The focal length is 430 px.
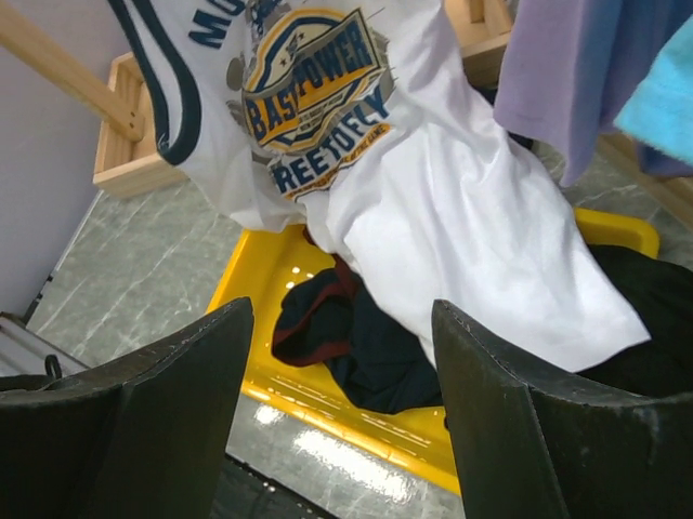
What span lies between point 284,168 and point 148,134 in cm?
38.8

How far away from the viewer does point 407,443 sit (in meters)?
0.359

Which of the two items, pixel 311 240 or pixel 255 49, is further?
pixel 311 240

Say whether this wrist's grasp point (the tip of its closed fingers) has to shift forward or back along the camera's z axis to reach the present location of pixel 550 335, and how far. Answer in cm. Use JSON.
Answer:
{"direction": "forward", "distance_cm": 14.5}

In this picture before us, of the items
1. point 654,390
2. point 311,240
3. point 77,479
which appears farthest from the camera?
point 311,240

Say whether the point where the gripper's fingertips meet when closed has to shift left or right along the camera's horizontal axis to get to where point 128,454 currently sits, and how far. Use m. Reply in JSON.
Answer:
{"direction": "left", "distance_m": 0.032}

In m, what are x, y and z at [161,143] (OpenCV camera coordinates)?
(-0.141, -0.084, 0.310)

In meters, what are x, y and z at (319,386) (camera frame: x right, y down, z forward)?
(-0.035, 0.131, 0.429)

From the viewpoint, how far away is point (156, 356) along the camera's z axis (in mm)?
92

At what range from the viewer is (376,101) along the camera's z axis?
1.206 feet

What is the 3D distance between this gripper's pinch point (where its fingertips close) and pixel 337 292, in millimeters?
268

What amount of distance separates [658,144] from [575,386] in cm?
11.7

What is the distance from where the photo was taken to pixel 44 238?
643 millimetres

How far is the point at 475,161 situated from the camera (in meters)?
0.349

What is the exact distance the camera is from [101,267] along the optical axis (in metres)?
0.596

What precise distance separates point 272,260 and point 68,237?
0.411 metres

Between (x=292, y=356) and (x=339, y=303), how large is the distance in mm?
70

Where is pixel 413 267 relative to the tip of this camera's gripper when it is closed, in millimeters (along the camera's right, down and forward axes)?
(48, -11, 164)

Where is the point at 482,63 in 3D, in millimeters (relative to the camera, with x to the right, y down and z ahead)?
(141, -214, 465)

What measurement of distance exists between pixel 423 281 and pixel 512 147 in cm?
13.9

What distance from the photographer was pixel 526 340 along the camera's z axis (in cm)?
29.6

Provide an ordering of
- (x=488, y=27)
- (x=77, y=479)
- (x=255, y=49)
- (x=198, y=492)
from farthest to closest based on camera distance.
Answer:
1. (x=488, y=27)
2. (x=255, y=49)
3. (x=198, y=492)
4. (x=77, y=479)

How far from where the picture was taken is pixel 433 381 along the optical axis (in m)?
0.369

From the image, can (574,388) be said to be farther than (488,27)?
No

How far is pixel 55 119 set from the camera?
2.025 ft

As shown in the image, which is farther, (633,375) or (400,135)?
(400,135)

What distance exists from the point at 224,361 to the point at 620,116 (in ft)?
0.563
